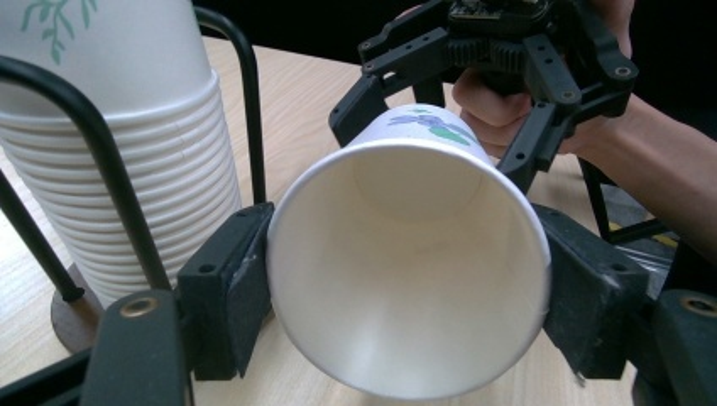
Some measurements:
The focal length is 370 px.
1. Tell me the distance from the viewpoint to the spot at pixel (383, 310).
10.4 cm
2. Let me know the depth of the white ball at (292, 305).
Can't see any white ball
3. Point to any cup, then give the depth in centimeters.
(406, 279), 11.8 cm
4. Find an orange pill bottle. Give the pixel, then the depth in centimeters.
Not in the image
